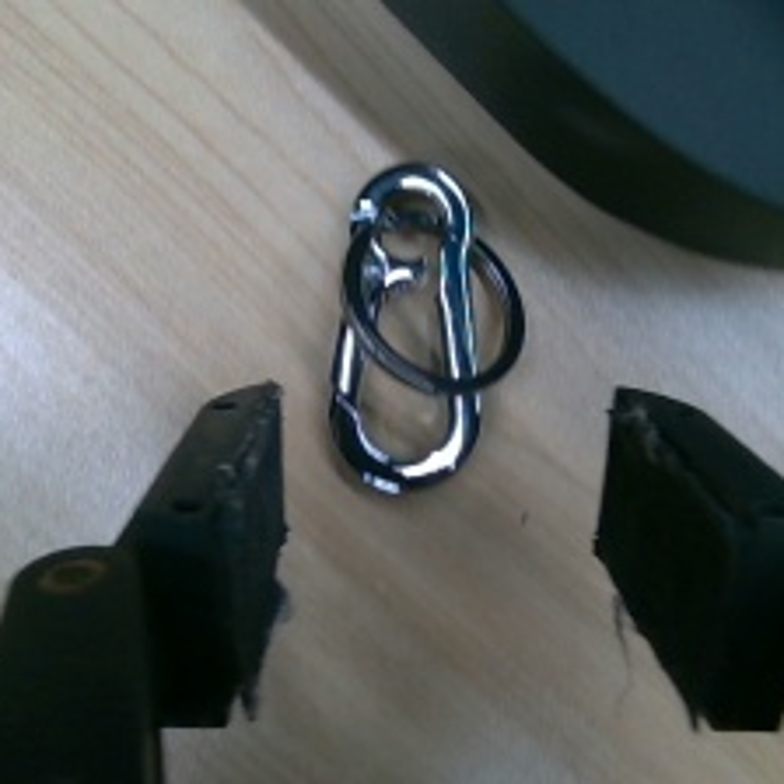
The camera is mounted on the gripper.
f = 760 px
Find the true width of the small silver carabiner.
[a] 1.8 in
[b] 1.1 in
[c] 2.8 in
[b]
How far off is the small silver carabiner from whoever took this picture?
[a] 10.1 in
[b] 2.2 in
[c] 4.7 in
[c]
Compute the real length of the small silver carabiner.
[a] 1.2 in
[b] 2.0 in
[b]
